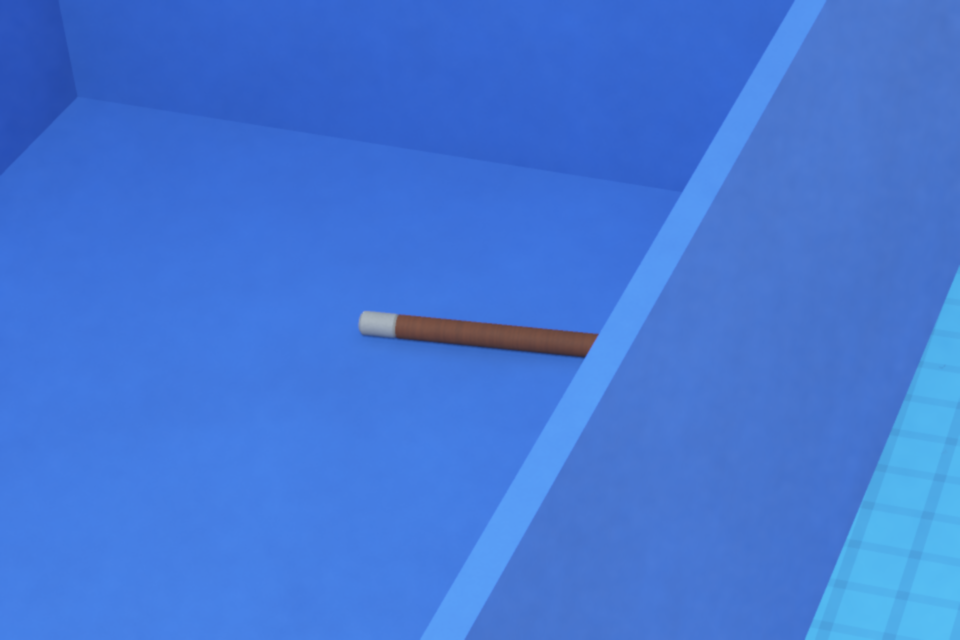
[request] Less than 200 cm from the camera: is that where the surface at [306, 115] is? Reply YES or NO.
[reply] YES
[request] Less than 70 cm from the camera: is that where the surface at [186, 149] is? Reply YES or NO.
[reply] NO
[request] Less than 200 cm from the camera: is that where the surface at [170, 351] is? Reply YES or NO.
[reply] YES
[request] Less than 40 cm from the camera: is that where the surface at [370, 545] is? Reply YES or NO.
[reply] NO
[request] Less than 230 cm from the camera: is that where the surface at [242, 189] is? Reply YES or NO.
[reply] YES
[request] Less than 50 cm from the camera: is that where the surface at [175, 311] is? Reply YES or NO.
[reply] NO
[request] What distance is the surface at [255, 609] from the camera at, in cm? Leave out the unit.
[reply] 79.1
